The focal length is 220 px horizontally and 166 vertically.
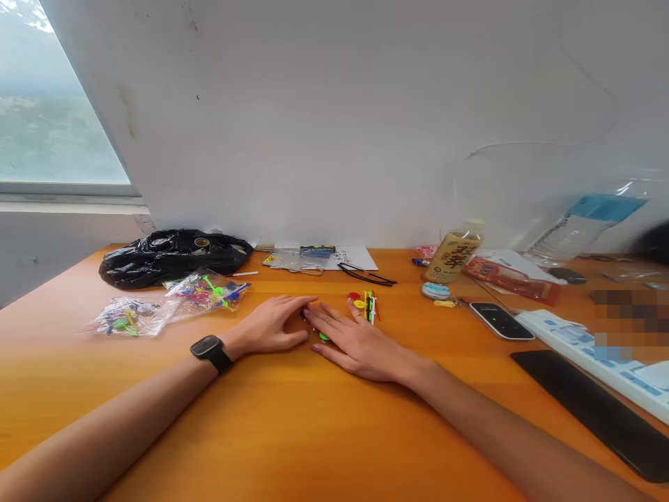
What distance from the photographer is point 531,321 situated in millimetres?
479

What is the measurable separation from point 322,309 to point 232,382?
0.652ft

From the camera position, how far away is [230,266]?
1.604 ft

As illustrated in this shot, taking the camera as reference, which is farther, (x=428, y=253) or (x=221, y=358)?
(x=428, y=253)

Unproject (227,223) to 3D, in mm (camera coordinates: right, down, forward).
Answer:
(-308, -106, 586)

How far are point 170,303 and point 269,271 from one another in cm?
22.9

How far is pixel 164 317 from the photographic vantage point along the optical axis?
35.5cm

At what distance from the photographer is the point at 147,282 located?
41.8 centimetres

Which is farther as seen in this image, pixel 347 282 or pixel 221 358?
pixel 347 282

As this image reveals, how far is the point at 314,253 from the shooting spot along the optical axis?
61.2 centimetres

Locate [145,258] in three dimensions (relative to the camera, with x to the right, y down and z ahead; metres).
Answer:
(-0.424, 0.024, 0.425)

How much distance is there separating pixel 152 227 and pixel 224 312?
0.418 m

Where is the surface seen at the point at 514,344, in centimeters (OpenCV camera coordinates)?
(29.5, 21.0, 44.3)

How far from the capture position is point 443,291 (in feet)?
1.715

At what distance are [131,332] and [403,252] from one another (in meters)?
0.681

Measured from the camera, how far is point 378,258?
0.655 metres

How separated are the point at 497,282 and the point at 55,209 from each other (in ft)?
4.053

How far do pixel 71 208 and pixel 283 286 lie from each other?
28.14 inches

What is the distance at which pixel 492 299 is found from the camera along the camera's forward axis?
54.9cm

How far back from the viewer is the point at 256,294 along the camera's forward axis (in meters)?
0.459
